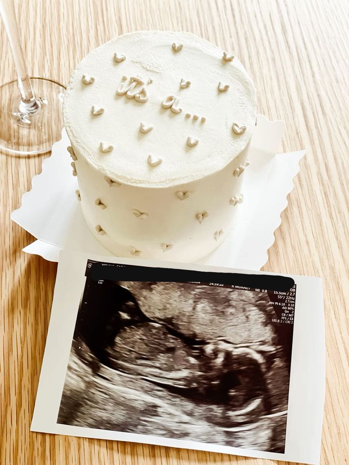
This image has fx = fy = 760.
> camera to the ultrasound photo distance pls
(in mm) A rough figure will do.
403
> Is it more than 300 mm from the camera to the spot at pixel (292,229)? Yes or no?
Yes.
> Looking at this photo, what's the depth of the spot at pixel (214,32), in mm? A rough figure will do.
517
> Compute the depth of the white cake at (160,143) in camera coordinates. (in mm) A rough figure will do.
377
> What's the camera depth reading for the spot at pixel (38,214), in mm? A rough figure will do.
438
